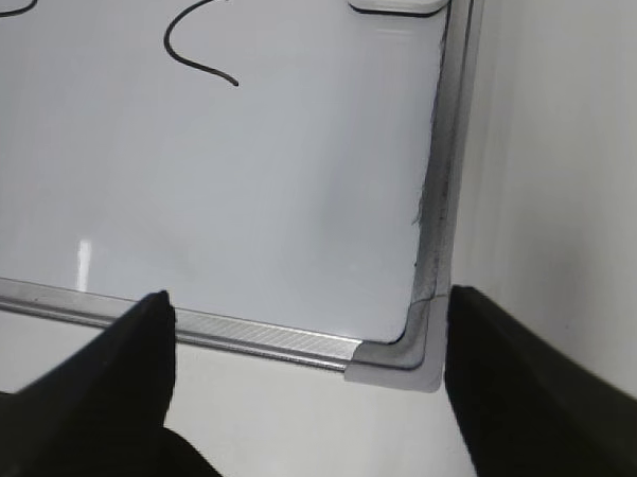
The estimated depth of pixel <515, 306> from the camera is 271 millimetres.
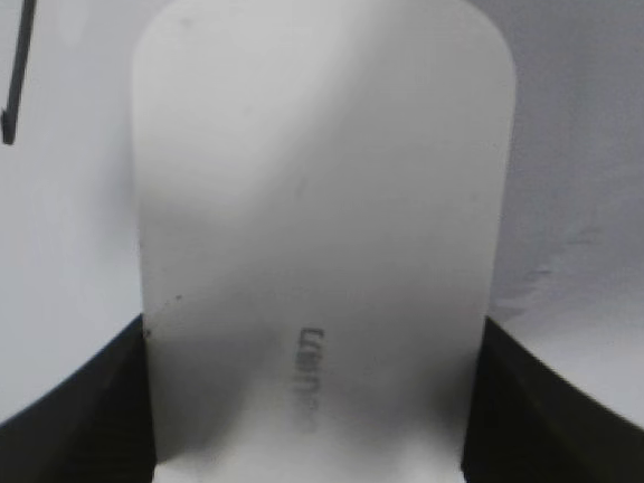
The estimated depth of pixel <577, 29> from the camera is 109 millimetres.
